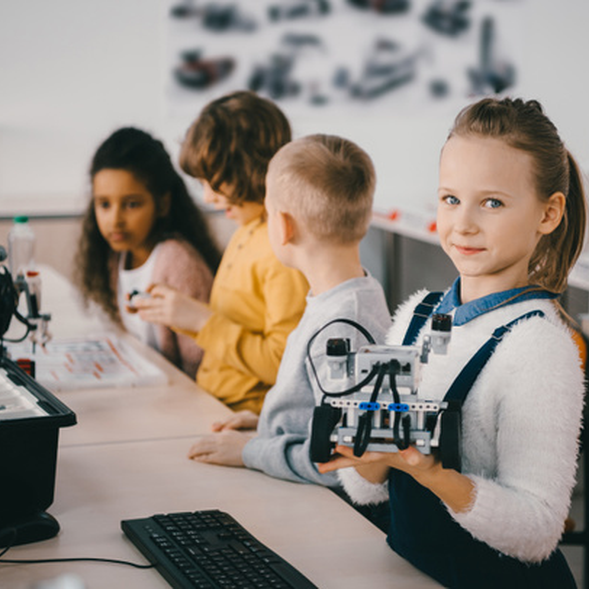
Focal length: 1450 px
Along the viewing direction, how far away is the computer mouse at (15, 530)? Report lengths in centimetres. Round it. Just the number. 195
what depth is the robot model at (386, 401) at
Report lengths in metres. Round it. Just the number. 1.70
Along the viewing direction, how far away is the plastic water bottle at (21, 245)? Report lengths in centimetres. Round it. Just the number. 307
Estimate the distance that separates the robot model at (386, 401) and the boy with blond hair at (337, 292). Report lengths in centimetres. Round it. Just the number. 70
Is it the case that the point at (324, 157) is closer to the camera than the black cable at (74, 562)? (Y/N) N
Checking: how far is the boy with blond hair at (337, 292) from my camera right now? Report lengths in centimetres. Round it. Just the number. 238
